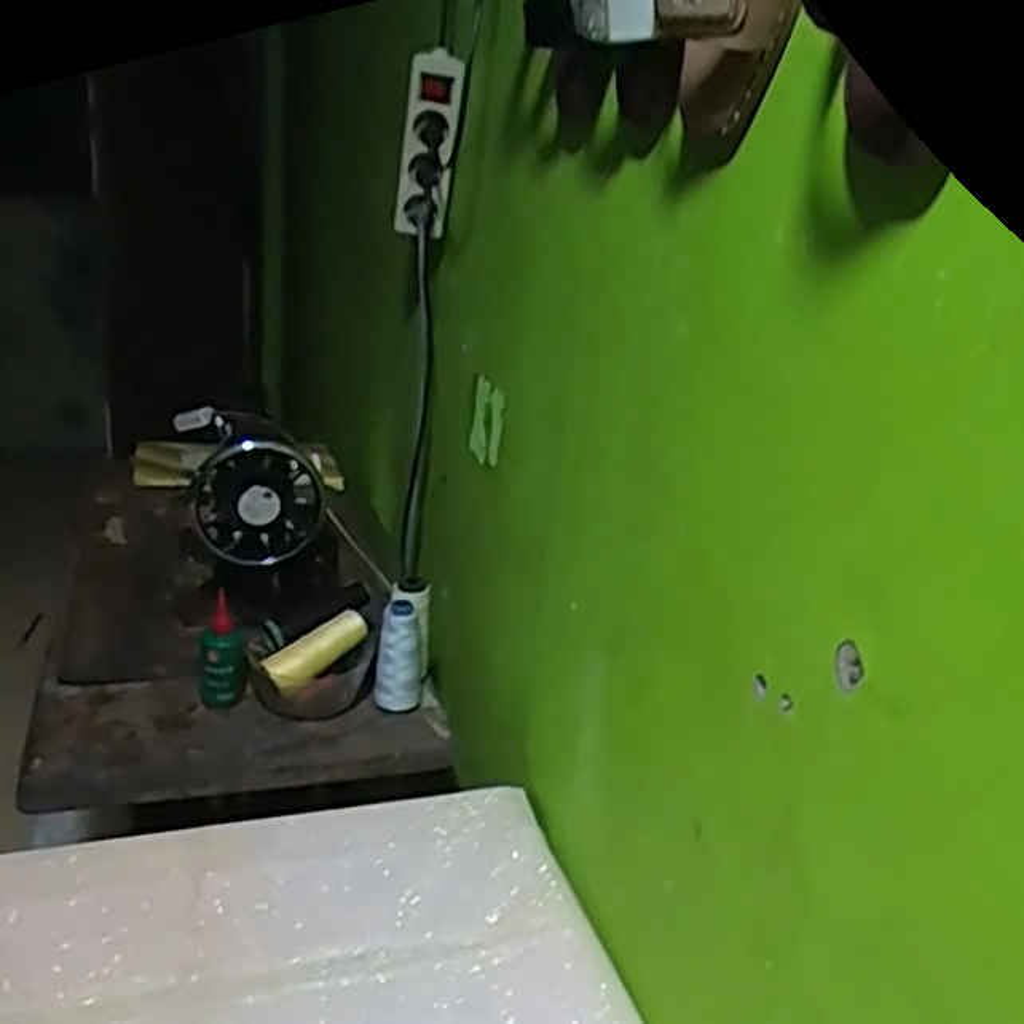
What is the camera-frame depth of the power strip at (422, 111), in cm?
99.3
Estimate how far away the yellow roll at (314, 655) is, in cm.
98.8
